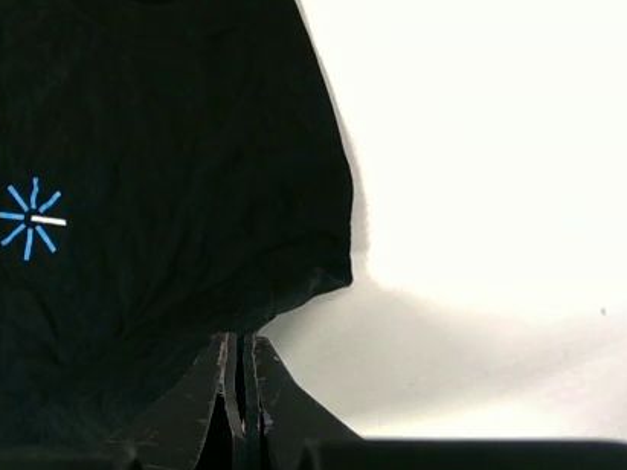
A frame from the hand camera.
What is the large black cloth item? Most likely a t-shirt.
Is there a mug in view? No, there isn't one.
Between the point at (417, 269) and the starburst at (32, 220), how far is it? approx. 0.240 m
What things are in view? A black shirt with a blue and white burst design on a white surface, with dark gripper parts at the bottom.
